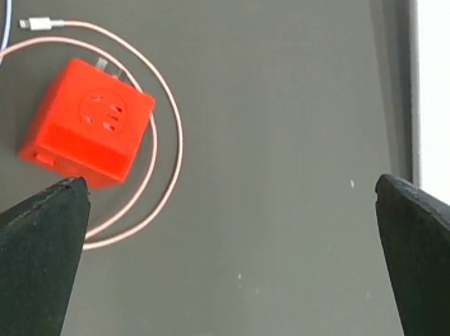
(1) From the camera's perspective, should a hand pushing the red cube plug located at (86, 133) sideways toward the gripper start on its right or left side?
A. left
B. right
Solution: A
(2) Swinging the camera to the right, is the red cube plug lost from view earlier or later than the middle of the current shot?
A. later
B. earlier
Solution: B
